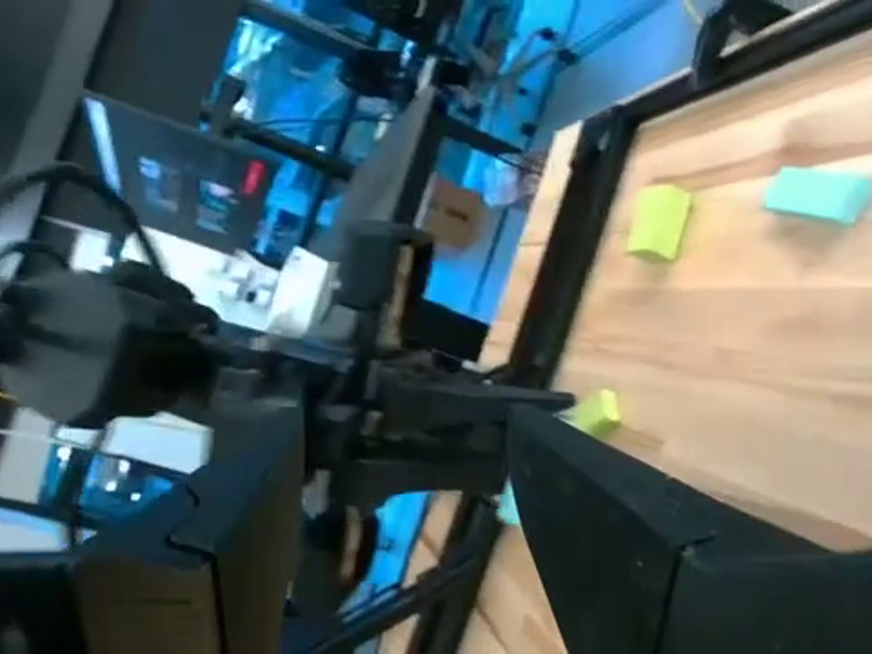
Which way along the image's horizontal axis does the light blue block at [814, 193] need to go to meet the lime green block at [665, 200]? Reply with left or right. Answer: left
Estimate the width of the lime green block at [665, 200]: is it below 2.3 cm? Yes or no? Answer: no
